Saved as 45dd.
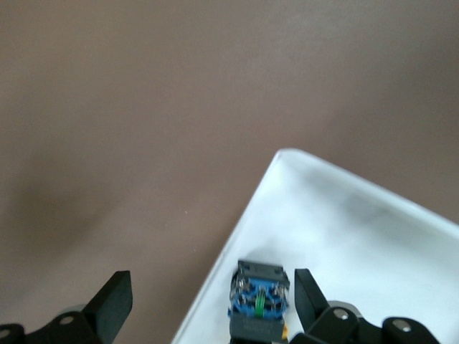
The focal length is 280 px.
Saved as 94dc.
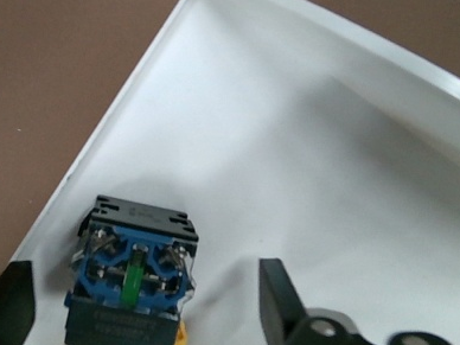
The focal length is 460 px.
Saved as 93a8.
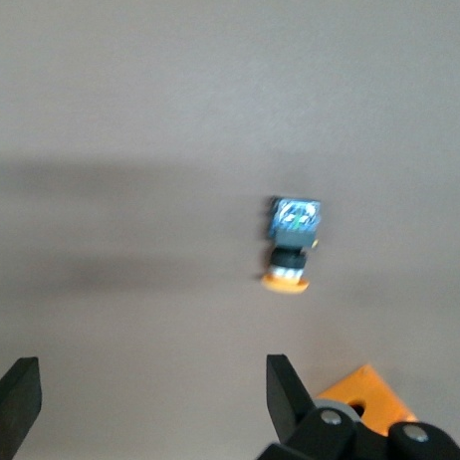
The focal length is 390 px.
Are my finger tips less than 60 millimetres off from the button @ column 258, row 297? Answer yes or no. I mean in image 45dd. Yes.
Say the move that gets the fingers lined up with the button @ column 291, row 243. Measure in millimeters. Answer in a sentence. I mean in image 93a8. Shift it 106 millimetres to the right and 24 millimetres up.
